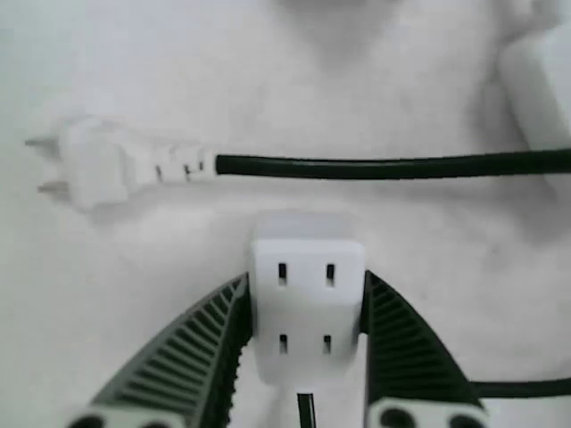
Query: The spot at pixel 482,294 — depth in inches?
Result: 4.6 inches
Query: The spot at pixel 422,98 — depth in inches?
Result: 3.7 inches
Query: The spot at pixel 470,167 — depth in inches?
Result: 3.6 inches
